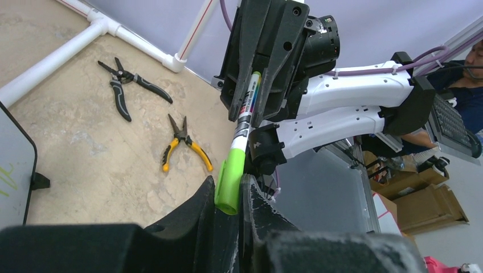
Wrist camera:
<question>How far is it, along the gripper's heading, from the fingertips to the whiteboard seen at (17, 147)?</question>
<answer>about 11.4 centimeters</answer>
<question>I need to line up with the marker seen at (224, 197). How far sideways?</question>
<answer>left: 0.1 centimeters</answer>
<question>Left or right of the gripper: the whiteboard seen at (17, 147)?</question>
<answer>left</answer>
